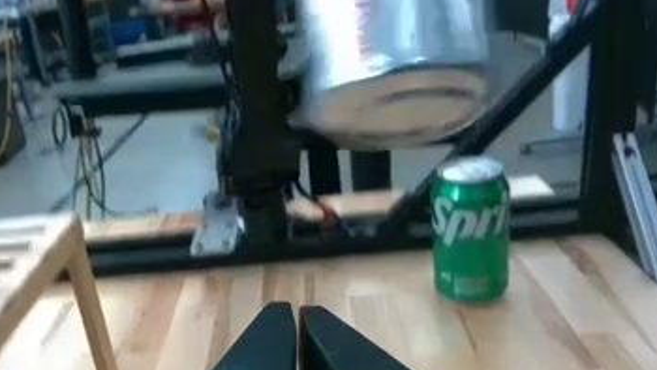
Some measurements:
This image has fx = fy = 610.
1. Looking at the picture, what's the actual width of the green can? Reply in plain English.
64 millimeters wide.
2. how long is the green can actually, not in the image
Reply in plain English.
around 131 millimeters
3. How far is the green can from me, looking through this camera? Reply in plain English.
519 millimeters, roughly.
